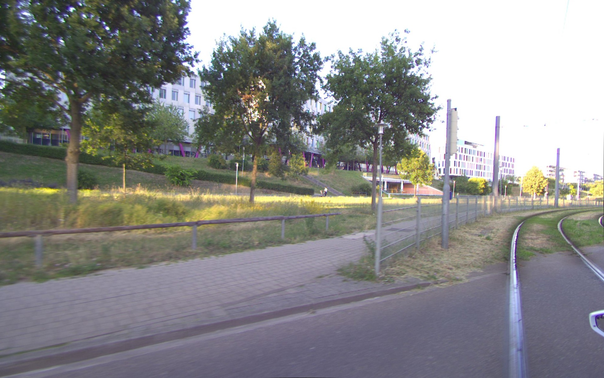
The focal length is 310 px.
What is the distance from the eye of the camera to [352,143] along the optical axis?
59.1 feet

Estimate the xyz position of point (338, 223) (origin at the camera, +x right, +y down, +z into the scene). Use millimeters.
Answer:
(1222, 1106, 10957)

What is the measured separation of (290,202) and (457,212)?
6.53m

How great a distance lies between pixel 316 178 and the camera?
2619 inches

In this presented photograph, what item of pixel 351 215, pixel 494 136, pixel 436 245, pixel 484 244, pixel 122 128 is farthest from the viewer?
pixel 494 136

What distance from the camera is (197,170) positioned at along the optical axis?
4890 centimetres

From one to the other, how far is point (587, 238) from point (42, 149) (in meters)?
54.4

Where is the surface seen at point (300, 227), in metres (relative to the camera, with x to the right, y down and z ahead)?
(-0.12, 1.08, 9.70)

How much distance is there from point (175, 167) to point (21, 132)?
3415 centimetres

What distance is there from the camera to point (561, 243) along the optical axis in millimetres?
9014

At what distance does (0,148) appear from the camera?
39.7 m

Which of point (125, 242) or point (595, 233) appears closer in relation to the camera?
point (125, 242)

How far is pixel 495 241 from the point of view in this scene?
28.8ft

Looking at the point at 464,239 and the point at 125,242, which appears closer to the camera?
the point at 125,242

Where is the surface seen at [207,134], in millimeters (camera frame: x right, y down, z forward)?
(-5735, -3245, 18254)

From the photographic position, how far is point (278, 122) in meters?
20.5

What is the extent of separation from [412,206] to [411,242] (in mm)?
913

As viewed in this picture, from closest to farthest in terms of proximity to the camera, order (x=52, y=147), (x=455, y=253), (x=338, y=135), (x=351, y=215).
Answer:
(x=455, y=253), (x=351, y=215), (x=338, y=135), (x=52, y=147)

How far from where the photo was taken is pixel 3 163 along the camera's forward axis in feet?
122

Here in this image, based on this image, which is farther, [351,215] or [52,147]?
[52,147]

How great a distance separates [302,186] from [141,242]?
49.6 meters

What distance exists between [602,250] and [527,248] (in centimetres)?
209

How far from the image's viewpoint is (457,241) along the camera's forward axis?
8734 millimetres
